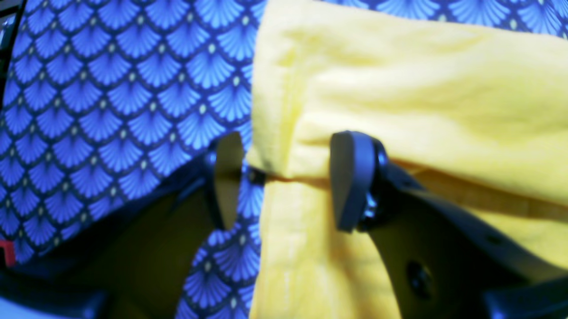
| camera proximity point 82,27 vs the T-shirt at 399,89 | the T-shirt at 399,89 |
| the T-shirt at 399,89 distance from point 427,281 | 3.4 inches |
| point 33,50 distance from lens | 7.1 inches |
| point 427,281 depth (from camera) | 2.6 inches |
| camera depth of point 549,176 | 4.2 inches |
